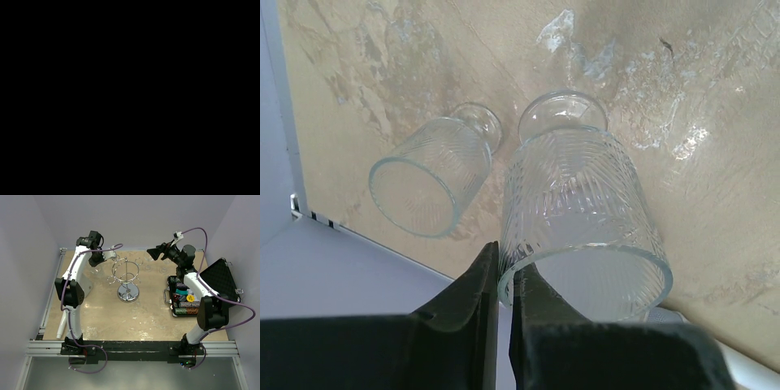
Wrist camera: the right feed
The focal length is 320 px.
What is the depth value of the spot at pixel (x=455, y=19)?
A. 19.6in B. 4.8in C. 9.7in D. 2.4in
C.
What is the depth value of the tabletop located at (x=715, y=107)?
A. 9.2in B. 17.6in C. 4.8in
A.
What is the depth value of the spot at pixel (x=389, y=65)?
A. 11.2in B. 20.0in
A.
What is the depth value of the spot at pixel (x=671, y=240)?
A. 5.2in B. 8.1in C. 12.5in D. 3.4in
C.
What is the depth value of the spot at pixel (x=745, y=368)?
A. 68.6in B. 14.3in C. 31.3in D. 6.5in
B.
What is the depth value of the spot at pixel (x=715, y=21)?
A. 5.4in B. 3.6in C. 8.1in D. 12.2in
C.
